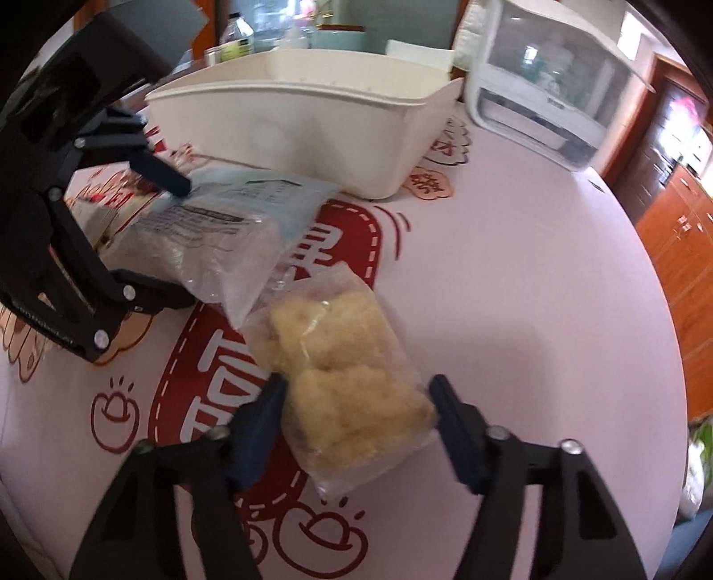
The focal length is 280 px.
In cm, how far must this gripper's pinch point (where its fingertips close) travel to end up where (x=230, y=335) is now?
7.3

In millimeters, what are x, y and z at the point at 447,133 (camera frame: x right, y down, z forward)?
(123, -237, 302)

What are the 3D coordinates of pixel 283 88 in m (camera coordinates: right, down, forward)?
(-0.049, -0.144, 0.132)

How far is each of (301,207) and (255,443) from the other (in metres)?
0.128

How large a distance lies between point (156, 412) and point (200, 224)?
10.7 centimetres

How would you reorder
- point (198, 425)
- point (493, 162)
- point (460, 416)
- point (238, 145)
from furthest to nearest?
point (493, 162) > point (238, 145) > point (198, 425) > point (460, 416)

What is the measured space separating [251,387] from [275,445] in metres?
0.031

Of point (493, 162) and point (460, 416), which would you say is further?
point (493, 162)

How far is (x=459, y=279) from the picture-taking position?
16.9 centimetres

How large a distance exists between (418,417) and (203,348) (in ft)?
0.373

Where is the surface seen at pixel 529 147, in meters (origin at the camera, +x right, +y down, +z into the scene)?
(0.289, -0.269, 0.331)

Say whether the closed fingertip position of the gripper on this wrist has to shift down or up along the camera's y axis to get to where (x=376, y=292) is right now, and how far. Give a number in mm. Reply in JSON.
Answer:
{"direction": "up", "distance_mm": 45}

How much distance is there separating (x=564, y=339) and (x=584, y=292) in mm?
70

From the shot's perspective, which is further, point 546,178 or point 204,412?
point 546,178

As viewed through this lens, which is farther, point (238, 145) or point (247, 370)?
point (238, 145)

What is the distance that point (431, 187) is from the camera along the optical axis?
220 millimetres

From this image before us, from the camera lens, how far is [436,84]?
0.844ft

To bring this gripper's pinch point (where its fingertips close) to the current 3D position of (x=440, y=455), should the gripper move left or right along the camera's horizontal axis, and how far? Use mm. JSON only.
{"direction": "right", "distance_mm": 39}

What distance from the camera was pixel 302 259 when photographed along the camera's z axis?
16.5cm

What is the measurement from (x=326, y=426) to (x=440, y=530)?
8.2 cm

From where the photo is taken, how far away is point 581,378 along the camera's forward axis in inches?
5.49

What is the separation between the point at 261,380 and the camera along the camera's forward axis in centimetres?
12.6

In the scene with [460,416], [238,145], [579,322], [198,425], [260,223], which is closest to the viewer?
[460,416]

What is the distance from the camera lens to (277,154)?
0.189m

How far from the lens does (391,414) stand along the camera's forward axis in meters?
0.095

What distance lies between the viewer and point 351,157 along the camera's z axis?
0.166m

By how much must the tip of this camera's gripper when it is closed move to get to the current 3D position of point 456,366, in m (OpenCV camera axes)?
(0.052, -0.004, 0.009)
